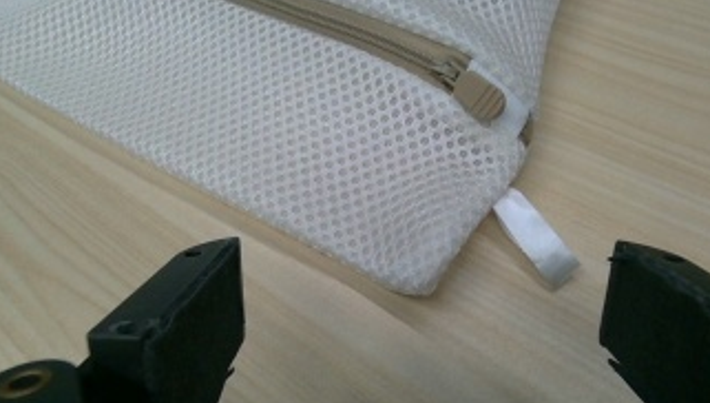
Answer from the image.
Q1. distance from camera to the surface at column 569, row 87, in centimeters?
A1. 18.0 cm

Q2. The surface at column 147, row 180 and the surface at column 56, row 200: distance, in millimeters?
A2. 31 mm

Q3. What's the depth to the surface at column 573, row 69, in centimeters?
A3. 18.6 cm

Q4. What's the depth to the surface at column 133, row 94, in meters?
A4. 0.191 m

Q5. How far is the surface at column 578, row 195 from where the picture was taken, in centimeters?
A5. 15.0 cm

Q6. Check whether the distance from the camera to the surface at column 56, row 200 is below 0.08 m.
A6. no

